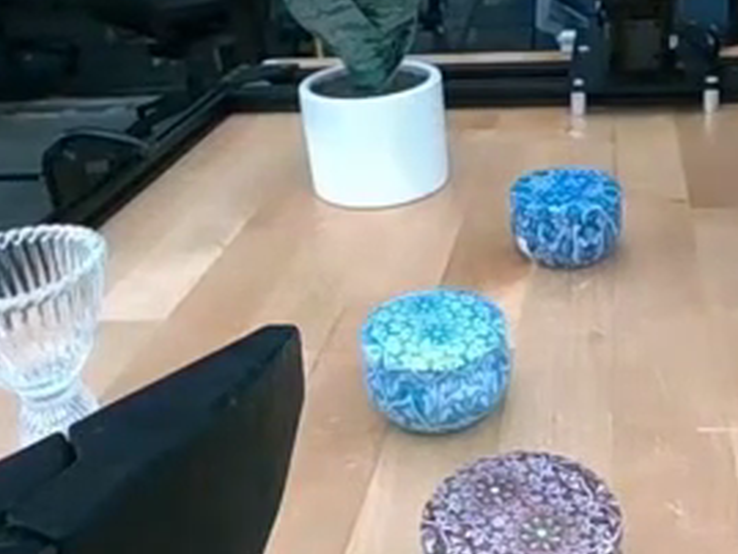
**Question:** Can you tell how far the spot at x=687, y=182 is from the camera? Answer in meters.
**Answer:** ~0.571m.

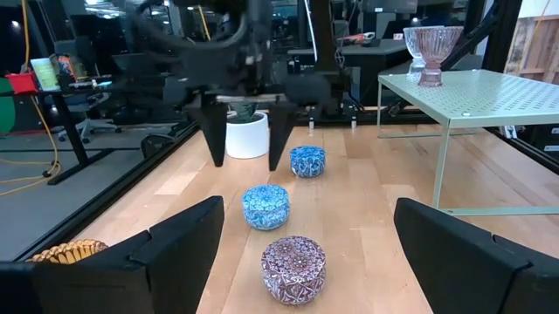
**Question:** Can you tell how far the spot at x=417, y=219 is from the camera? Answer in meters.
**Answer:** ~0.091m.

